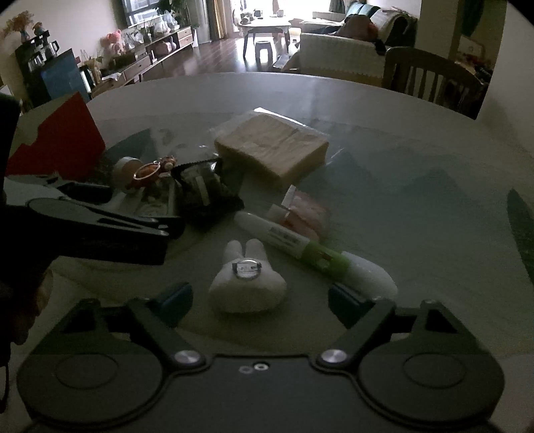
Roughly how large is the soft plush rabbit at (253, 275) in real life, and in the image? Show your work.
True span ~ 4.5 cm
Opposite edges: (214, 277), (281, 275)
Apparent span = sqrt((281 - 214)**2 + (277 - 275)**2) = 67 px
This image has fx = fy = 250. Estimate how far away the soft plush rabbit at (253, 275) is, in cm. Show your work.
Distance from the camera = focal length * true span / apparent span = 250 * 4.5 / 67 = 16.8 cm
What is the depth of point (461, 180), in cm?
23.9
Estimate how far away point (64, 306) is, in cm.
17.6
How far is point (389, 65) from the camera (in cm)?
66.2
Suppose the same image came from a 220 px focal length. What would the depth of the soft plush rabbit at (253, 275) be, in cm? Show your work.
Distance from the camera = focal length * true span / apparent span = 220 * 4.5 / 67 = 14.8 cm
